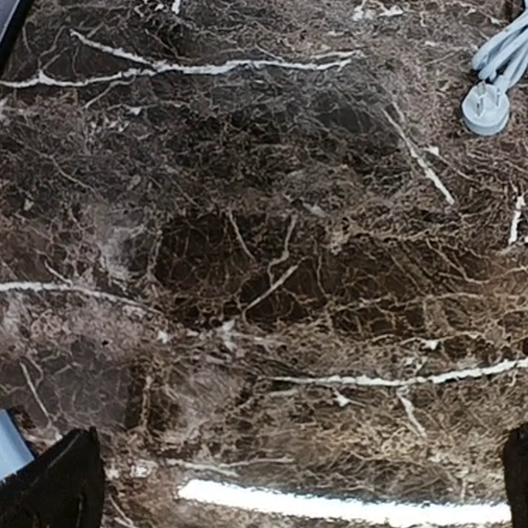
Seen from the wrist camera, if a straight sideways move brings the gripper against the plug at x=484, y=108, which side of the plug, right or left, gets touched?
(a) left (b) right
a
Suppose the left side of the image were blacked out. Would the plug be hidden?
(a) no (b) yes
a
